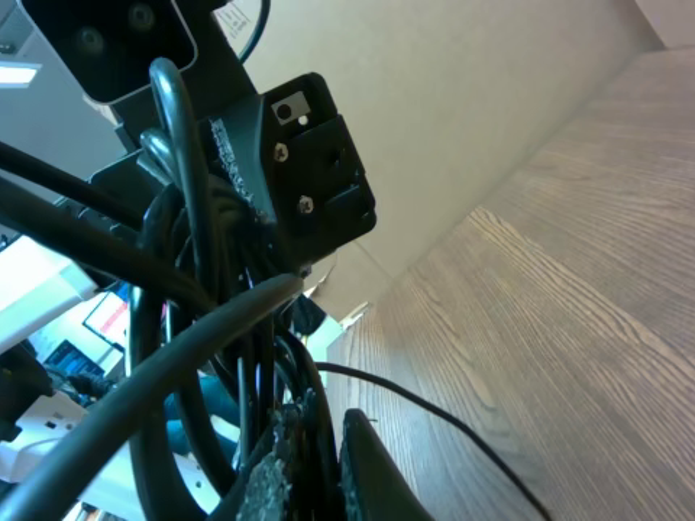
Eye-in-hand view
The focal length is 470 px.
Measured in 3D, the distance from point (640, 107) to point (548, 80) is 0.197 meters.
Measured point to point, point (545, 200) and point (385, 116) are 0.322 meters apart.
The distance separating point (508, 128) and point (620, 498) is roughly 0.695 meters.
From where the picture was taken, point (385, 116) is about 0.873 meters away.
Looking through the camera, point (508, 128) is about 0.894 meters away.
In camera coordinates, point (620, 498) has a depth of 0.355 meters.
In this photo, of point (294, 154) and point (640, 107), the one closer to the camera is point (294, 154).
